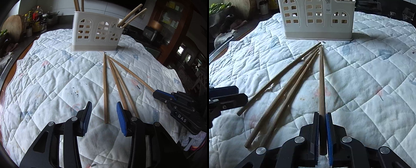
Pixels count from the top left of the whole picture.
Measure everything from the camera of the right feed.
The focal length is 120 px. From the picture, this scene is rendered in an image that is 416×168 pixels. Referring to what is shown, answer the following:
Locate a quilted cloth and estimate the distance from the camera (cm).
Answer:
(391, 73), 20.3 cm

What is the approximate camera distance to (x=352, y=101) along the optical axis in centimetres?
17.1

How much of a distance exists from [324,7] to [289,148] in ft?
0.93

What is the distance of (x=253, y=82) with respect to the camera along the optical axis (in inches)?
8.62

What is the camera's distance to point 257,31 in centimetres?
43.0

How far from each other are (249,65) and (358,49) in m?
0.26

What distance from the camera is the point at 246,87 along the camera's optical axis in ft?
0.69

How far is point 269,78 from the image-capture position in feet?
0.73

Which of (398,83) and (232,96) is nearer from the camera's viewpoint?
(232,96)

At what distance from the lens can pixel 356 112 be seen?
157mm

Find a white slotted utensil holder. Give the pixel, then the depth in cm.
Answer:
(317, 14), 26.4 cm

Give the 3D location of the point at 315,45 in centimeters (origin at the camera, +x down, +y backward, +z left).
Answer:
(-9.0, -27.9, -0.7)

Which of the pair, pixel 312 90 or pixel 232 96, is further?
pixel 312 90

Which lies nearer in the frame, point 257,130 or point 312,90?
point 257,130

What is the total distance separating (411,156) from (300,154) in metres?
0.14

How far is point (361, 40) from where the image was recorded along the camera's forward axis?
0.977 feet

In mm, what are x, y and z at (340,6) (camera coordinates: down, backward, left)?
(-178, -238, -61)

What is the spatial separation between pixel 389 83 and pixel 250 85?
0.832 feet

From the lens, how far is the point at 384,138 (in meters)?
0.12
